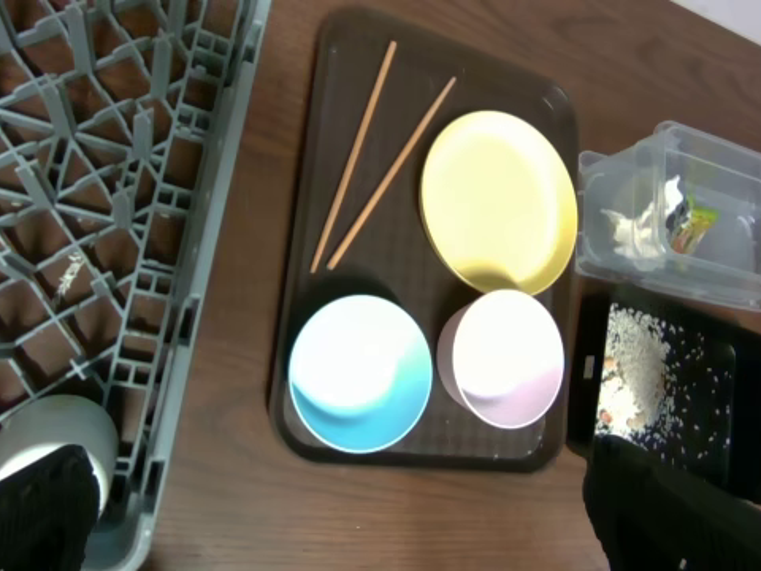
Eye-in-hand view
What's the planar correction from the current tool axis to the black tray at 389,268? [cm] To center the black tray at 389,268 on the tool axis, the gripper moves 5.2 cm to the right and 12.1 cm down.
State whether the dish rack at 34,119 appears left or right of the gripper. Looks like left.
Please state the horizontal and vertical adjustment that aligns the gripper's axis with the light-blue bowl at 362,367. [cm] Go 2.6 cm to the right and 18.6 cm down.
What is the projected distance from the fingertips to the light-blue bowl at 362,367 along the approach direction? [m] The light-blue bowl at 362,367: 0.298 m.
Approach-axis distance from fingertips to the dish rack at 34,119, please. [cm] Something like 31.0 cm.
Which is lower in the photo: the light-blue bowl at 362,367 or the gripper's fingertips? The gripper's fingertips are lower in the photo.
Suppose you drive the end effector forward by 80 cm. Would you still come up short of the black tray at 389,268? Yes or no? no
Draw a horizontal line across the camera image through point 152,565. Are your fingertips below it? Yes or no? No.
